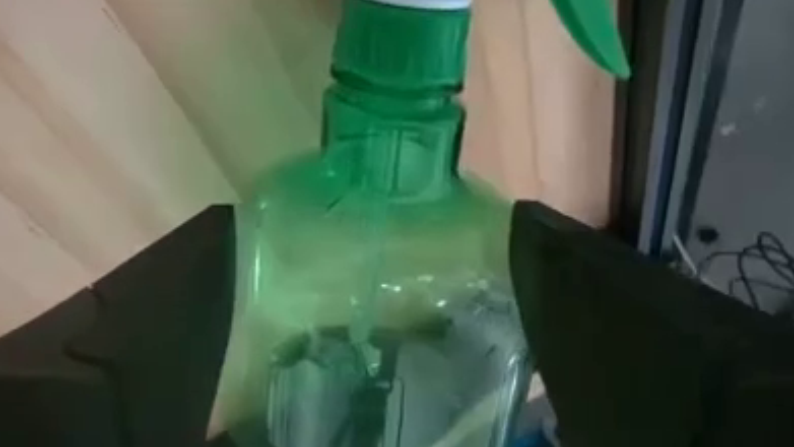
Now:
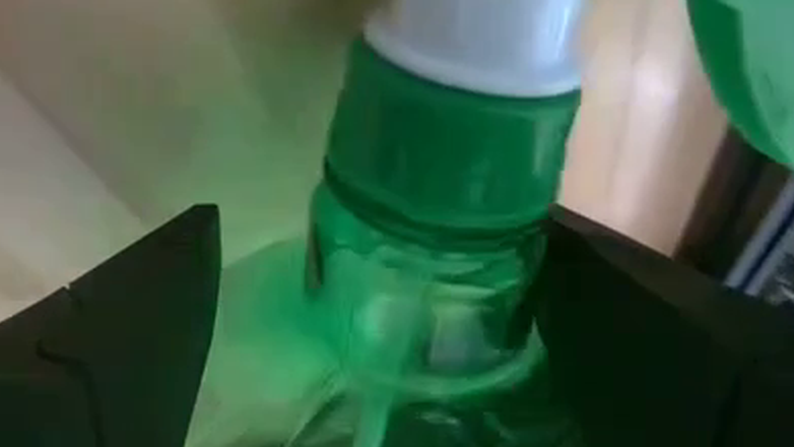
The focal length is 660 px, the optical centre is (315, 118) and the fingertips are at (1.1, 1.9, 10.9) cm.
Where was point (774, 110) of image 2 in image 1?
[596, 32]
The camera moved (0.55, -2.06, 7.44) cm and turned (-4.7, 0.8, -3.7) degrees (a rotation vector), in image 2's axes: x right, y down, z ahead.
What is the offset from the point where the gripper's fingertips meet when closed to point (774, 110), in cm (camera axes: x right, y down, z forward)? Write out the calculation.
Match in image 1: (596, 32)
Lens distortion: small
Without the rotation = (596, 32) rotated by (4.7, -0.8, 3.7) degrees = (595, -5)
Disparity in x = 595 - 774 = -179 px
Pixels from centre = 595 - 315 = 280 px
Depth = (focal length * move right - pixels from centre * move ahead) / disparity = (660 * 0.55 - 280 * 7.44) / (-179) = (363 - 2083.2) / (-179) = -1720.2 / (-179) = 9.6 cm
Right of the camera = (x - centre x) * depth / focal length = (774 - 315) * 9.6 / 660 = 6.7 cm
Down from the camera = (y - centre y) * depth / focal length = (110 - 118) * 9.6 / 660 = -0.1 cm
Offset = (right, down, depth) - fingertips = (6.7, -0.1, 9.6) - (1.1, 1.9, 10.9) = (5.6, -2.0, -1.3) cm
Would closing now pinch that exact spot? no
